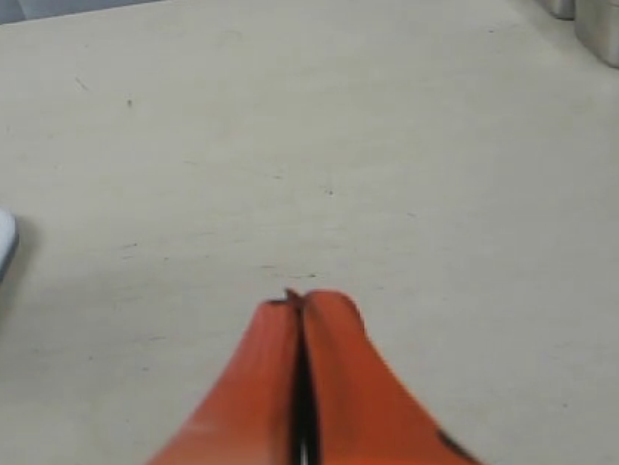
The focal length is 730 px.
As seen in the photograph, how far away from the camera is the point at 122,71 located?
0.55 metres

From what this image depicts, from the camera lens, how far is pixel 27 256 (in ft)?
1.30

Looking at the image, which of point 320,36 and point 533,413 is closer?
point 533,413

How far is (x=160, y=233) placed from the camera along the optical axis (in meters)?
0.40

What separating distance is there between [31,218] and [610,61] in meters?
0.38

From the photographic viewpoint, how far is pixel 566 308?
33.2 centimetres

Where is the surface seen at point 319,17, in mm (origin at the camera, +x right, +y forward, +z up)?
(8, 583, 176)

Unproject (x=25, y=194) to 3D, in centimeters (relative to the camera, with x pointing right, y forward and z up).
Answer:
(-17.1, 43.9, 2.3)

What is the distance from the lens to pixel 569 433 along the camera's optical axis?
0.29m

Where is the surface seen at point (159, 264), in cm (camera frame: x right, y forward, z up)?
(-7.8, 38.1, -1.6)

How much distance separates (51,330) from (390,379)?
0.969 ft

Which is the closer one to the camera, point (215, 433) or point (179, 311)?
point (215, 433)

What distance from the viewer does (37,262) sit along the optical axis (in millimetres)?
391

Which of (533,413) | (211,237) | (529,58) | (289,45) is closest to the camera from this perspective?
(533,413)

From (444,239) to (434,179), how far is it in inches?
1.92

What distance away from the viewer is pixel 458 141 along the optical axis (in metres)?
0.43

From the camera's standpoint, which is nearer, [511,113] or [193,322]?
[193,322]

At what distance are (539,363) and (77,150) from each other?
31.1 cm

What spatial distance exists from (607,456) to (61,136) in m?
0.37

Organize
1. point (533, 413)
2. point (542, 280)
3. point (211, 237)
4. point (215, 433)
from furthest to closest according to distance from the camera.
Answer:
point (211, 237) → point (542, 280) → point (533, 413) → point (215, 433)

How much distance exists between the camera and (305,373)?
0.10m

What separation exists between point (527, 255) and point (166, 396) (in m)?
0.18

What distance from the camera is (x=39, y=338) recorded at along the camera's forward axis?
352 mm
